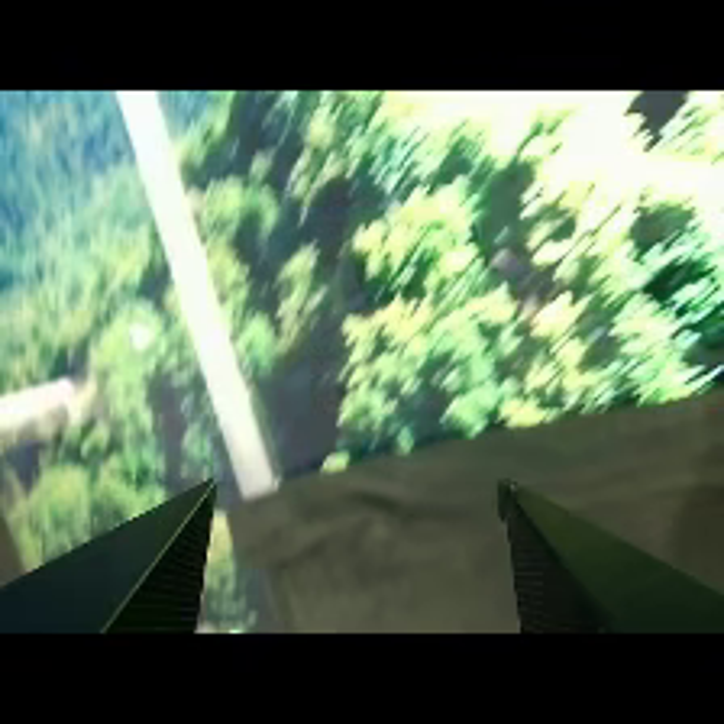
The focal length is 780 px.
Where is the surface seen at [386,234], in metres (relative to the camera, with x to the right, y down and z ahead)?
(0.020, -0.057, 0.318)

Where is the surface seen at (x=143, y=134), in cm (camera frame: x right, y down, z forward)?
(-9.3, -11.6, 37.4)

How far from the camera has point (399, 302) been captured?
323 millimetres

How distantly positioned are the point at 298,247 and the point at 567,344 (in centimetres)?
12.4

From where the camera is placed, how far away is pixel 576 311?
285 mm

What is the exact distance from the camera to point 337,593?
0.385m

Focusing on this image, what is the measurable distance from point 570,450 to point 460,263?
8.4cm

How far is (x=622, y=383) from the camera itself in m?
0.283

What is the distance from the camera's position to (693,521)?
282 millimetres

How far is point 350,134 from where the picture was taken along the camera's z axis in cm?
31.5

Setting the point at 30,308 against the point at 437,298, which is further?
the point at 30,308

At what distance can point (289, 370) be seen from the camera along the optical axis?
36.3cm

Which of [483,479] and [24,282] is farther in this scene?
[24,282]

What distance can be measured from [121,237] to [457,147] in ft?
0.625

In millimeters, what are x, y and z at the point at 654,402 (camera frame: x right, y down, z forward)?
(114, 10, 279)

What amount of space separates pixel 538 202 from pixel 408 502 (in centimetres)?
14.3

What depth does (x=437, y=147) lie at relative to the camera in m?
0.297

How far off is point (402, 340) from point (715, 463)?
0.127m

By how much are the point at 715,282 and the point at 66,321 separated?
0.335 m

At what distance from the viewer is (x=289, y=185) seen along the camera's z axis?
33.7cm
